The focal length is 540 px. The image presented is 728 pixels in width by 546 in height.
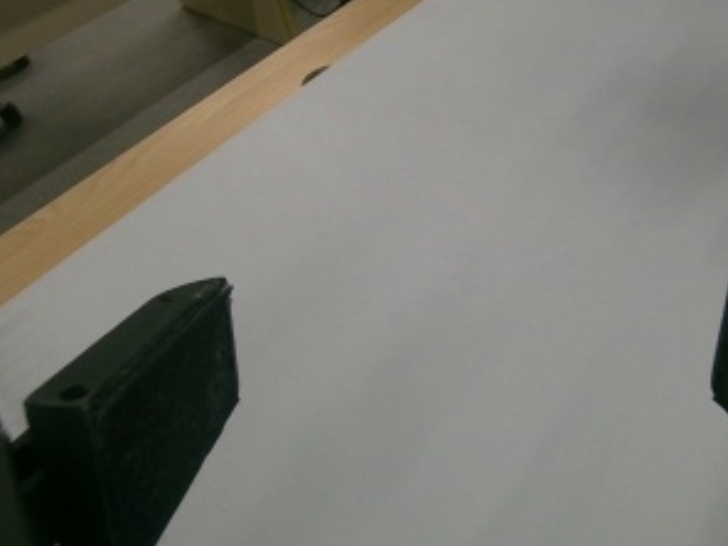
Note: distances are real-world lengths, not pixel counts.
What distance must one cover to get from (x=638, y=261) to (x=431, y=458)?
0.156 metres

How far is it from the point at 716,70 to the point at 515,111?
0.442 feet

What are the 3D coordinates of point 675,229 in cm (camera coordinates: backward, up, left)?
(-28.2, 2.4, -17.4)

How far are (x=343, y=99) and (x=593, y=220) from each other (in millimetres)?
279

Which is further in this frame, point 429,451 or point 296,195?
point 296,195

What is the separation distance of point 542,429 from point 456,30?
0.375 meters

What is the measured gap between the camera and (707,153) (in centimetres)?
29.8

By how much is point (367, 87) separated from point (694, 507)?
41.3cm

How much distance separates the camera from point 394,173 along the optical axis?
1.349ft

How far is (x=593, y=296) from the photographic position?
0.284 meters

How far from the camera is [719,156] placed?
294mm

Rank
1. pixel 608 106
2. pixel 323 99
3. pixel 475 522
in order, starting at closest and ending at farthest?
pixel 475 522
pixel 608 106
pixel 323 99

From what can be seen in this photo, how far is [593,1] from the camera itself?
16.55 inches

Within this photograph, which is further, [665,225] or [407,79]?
[407,79]

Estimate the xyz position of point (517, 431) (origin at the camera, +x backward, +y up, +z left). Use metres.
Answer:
(-0.264, -0.080, -0.078)

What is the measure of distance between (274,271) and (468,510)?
22.6cm

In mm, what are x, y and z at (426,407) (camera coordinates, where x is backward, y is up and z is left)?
(-295, -74, -35)

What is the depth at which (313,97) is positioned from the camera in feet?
1.717

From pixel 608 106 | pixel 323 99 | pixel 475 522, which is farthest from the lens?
pixel 323 99

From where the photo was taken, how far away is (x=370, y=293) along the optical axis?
14.04 inches

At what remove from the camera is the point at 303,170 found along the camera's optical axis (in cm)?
46.5

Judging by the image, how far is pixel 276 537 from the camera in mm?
293

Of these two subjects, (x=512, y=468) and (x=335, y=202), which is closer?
(x=512, y=468)
